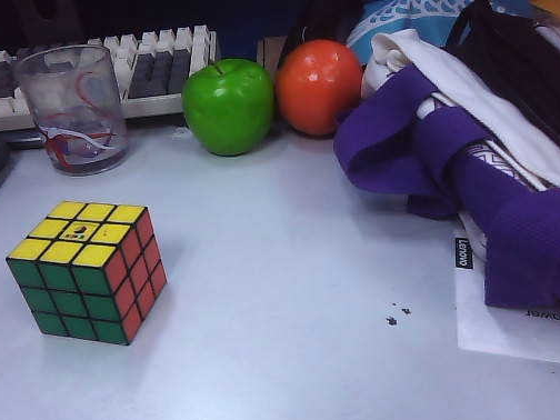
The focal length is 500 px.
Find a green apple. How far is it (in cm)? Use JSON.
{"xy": [228, 97], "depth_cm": 40.8}
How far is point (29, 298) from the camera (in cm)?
27.8
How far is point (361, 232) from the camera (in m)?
0.344
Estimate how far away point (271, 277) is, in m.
0.317
